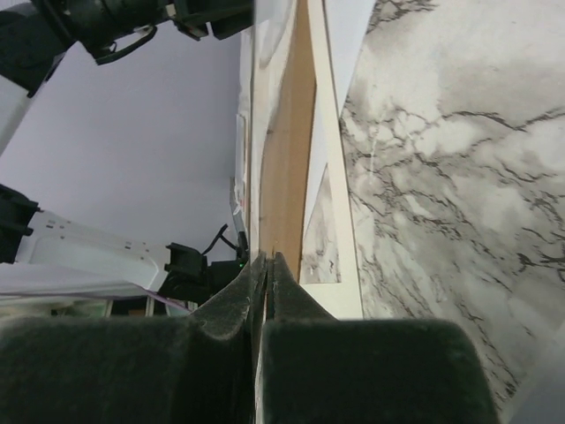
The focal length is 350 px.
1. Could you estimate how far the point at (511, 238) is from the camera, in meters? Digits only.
0.110
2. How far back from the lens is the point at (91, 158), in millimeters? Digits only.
732
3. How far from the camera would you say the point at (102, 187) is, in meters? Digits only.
0.771
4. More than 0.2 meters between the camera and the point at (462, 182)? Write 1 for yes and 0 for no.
0
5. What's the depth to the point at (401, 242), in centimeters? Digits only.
16.9
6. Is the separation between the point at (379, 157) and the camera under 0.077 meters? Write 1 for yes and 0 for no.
0
